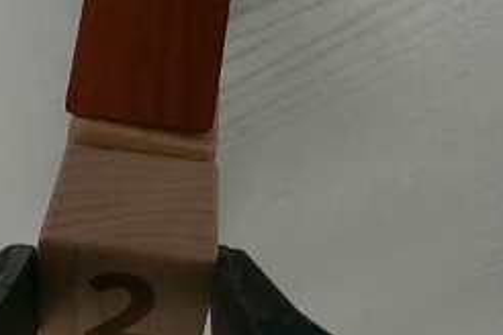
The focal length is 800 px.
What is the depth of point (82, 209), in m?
0.14
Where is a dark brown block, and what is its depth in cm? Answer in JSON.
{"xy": [148, 60], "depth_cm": 15.8}
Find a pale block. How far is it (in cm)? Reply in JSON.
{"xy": [129, 233], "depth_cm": 13.9}
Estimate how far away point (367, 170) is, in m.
0.22
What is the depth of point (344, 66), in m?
0.21
